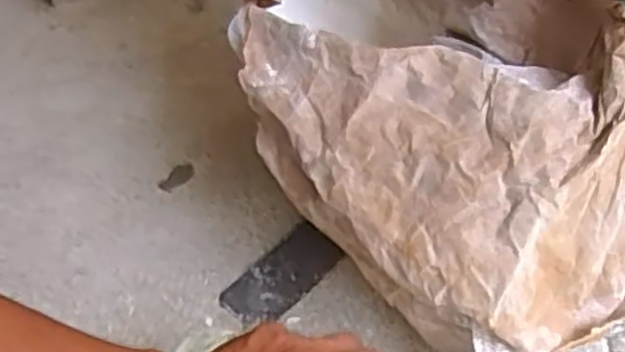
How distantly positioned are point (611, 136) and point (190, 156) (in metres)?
0.450

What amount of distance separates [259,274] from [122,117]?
0.269m

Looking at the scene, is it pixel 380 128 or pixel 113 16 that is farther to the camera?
pixel 113 16

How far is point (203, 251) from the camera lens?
2.352 feet

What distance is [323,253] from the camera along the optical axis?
685mm

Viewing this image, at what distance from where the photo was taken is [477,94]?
0.504 m

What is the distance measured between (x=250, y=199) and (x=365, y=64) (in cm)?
25.4

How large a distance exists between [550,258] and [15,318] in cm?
31.3

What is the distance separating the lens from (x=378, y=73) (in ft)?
1.730

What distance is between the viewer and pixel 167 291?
70.7cm

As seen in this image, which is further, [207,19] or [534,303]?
[207,19]

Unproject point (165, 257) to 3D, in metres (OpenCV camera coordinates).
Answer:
(-0.130, 0.072, 0.722)

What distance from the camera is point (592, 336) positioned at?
1.619ft

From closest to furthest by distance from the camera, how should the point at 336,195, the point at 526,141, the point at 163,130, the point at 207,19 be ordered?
the point at 526,141, the point at 336,195, the point at 163,130, the point at 207,19

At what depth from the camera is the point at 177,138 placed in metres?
0.810

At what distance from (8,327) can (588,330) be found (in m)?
0.344

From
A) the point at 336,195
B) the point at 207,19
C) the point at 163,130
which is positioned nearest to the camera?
the point at 336,195

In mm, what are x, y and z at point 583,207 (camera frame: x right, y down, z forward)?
(179, 21, 490)

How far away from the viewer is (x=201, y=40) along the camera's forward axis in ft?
2.970

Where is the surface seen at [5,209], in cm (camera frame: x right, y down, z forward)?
(-30.1, 3.1, 81.5)

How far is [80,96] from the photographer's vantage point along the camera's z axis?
2.922 ft

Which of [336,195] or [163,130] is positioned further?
[163,130]

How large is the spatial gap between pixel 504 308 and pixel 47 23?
29.34 inches
